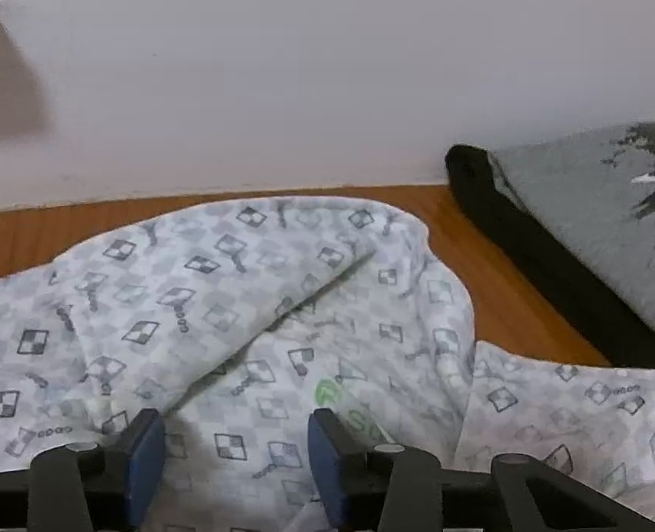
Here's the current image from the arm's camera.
Is it point (533, 84) or point (573, 315) that's farther from the camera?
Answer: point (533, 84)
I want to know how far point (636, 198) is from the camera. (Unit: m)
Answer: 0.257 meters
If I'm looking through this camera, how far away is point (183, 313) in m?
Answer: 0.164 meters
Which is nearer in depth, point (524, 30) or point (649, 347)?
Answer: point (649, 347)
How far does the camera sit from point (172, 247) in m?
Answer: 0.202 meters
